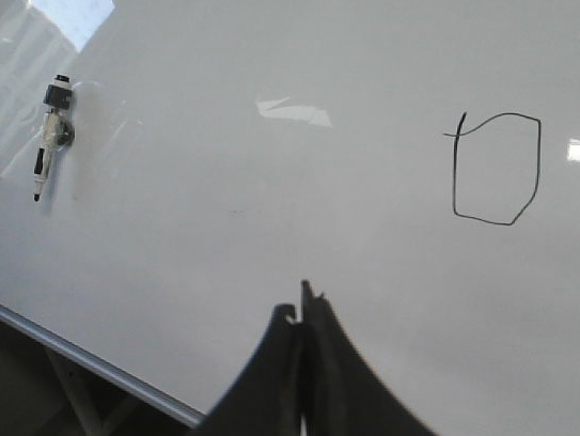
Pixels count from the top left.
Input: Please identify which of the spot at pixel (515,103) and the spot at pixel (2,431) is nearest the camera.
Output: spot at pixel (515,103)
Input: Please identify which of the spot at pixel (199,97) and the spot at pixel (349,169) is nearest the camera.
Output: spot at pixel (349,169)
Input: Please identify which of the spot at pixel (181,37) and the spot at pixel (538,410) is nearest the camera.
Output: spot at pixel (538,410)
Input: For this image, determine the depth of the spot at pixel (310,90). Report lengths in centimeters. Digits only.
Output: 43.2
